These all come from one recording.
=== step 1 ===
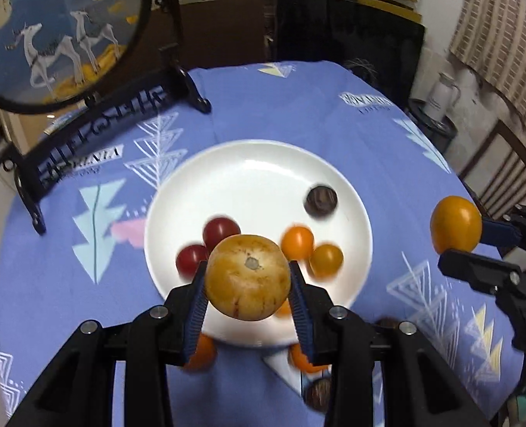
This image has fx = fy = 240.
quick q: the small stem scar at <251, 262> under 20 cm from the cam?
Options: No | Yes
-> Yes
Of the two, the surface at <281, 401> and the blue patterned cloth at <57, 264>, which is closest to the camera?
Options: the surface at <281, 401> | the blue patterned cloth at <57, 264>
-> the surface at <281, 401>
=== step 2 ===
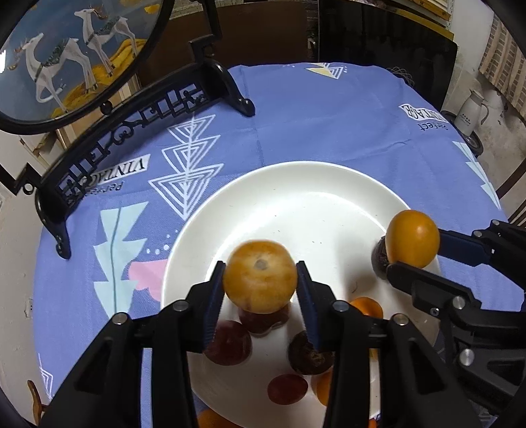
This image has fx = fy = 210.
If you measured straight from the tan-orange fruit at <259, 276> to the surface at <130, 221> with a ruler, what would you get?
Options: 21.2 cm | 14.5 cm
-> 21.2 cm
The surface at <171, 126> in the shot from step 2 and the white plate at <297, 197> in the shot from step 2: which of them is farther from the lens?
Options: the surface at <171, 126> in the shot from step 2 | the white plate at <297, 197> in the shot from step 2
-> the surface at <171, 126> in the shot from step 2
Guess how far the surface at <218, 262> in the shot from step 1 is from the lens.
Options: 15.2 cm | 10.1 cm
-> 10.1 cm
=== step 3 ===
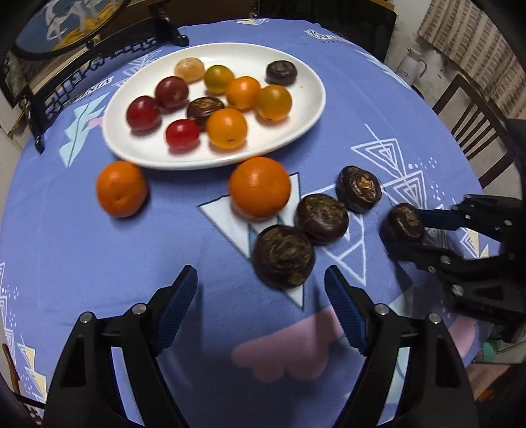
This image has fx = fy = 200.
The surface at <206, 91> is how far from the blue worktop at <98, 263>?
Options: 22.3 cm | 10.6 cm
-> 22.3 cm
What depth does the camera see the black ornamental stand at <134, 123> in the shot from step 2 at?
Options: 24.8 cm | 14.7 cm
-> 24.8 cm
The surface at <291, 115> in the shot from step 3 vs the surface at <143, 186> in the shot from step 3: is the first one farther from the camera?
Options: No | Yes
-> Yes
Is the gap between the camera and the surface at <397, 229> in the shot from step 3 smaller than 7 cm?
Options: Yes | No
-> No
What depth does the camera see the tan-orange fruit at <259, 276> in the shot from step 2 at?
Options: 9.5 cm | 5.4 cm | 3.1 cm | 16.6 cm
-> 9.5 cm
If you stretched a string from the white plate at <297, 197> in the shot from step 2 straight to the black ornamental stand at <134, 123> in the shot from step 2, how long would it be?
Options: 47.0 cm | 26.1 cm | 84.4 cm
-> 26.1 cm
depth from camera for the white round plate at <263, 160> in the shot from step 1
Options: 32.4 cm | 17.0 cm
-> 32.4 cm
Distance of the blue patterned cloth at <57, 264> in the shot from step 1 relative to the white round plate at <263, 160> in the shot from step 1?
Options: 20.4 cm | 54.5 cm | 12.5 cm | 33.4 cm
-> 33.4 cm
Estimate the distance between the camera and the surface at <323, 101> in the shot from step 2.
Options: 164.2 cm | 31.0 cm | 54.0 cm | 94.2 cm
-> 31.0 cm
